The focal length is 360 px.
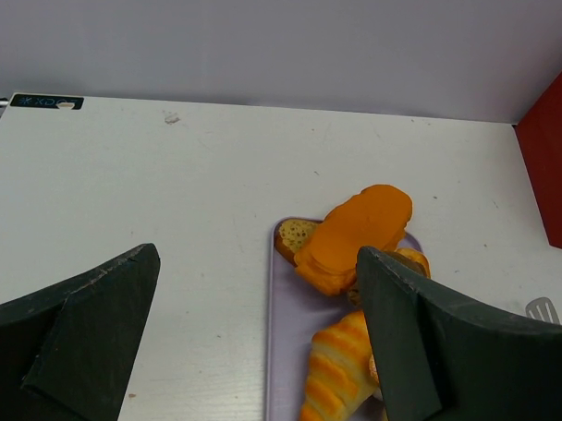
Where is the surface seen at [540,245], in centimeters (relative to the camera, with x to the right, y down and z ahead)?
(41.9, 5.6, 59.5)

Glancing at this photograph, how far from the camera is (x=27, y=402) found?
0.069 meters

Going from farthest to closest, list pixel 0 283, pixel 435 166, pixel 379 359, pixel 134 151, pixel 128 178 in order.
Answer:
pixel 435 166, pixel 134 151, pixel 128 178, pixel 0 283, pixel 379 359

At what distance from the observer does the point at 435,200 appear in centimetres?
61.6

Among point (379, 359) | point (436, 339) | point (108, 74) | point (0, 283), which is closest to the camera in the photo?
point (436, 339)

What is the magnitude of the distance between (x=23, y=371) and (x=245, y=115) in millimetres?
633

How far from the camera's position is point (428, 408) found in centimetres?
8.5

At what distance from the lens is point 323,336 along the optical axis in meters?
0.383

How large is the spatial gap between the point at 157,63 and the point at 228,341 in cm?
46.7

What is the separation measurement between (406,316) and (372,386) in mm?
298

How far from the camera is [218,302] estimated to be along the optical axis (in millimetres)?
441

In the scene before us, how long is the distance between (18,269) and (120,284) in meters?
0.411

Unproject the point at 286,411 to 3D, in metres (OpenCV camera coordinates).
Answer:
(0.005, 0.211, 0.377)

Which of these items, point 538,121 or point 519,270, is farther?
point 538,121

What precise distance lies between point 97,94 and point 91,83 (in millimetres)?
23

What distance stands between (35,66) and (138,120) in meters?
0.184

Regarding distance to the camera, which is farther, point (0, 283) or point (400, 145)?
point (400, 145)

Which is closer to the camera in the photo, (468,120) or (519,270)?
(519,270)

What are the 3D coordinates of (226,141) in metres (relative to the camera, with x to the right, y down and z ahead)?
(-0.092, -0.117, 0.616)

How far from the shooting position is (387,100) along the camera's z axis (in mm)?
723

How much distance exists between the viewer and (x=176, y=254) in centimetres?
47.0

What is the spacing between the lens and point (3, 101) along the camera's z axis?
0.599 metres

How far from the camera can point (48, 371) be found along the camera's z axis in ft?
0.244
